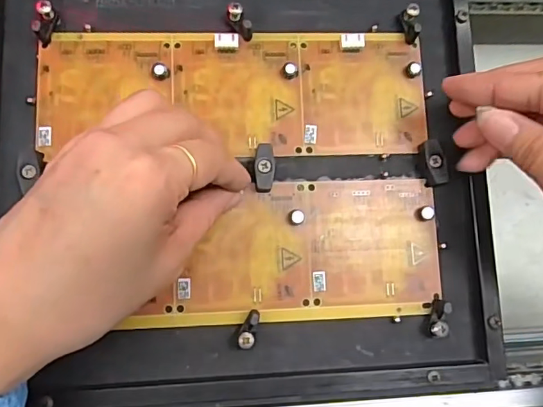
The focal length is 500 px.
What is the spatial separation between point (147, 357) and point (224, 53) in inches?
6.56

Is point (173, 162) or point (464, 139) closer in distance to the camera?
point (173, 162)

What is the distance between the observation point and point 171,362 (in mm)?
260

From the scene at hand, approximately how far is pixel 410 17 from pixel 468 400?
8.32 inches

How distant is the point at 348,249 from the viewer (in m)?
0.272

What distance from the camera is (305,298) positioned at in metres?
0.267

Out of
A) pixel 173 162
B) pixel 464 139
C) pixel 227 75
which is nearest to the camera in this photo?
pixel 173 162

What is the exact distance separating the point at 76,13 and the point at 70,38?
1.5 centimetres

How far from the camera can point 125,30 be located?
0.276 m

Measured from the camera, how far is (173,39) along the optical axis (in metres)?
0.277

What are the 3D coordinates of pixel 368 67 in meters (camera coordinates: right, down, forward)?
(0.056, -0.078, 0.283)

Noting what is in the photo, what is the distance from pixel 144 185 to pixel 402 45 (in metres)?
0.182

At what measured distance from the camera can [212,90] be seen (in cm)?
27.6

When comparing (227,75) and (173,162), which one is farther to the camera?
(227,75)

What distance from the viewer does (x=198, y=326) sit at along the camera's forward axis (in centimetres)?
26.2

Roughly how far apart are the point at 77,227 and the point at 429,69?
0.707 feet

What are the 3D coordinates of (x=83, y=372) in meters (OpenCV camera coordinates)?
(-0.092, 0.083, 0.249)

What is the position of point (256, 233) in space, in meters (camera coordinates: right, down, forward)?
(-0.008, 0.016, 0.269)

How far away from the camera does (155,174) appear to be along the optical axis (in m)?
0.182

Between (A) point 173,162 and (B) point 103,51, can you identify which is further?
(B) point 103,51

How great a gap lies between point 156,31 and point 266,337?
0.583 feet

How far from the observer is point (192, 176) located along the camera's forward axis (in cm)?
20.1

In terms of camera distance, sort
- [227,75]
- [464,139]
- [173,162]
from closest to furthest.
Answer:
1. [173,162]
2. [464,139]
3. [227,75]
